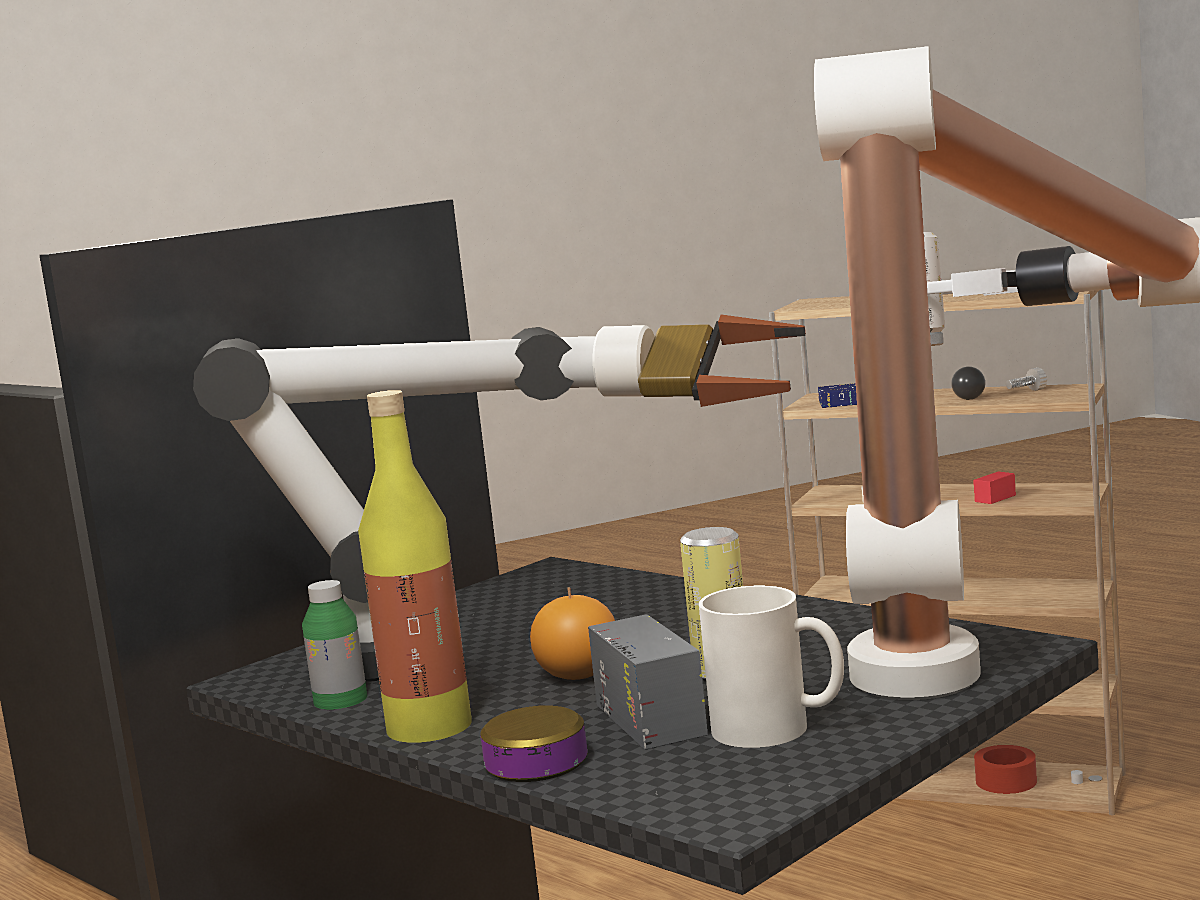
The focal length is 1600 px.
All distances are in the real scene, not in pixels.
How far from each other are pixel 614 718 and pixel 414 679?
0.576 ft

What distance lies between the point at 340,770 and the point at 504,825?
28.9 cm

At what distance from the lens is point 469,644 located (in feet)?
5.40

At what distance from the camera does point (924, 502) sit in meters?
1.35

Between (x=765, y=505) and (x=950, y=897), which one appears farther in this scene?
(x=765, y=505)

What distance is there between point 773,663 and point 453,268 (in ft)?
2.81

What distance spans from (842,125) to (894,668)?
17.98 inches

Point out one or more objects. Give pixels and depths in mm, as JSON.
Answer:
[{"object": "box", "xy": [648, 681], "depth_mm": 1306}]

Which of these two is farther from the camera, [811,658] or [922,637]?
[811,658]

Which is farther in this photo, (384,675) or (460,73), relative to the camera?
(460,73)

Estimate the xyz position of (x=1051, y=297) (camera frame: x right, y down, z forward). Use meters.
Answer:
(0.477, -0.161, 1.692)

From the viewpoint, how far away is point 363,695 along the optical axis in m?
1.51

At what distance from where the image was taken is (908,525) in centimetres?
135.3

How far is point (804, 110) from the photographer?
17.182 feet

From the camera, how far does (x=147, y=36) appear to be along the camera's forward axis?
14.670 feet

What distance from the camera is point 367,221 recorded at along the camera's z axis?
187.6cm

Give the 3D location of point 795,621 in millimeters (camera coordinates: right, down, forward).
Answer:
(158, 139, 1298)

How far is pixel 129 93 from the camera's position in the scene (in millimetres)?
4475
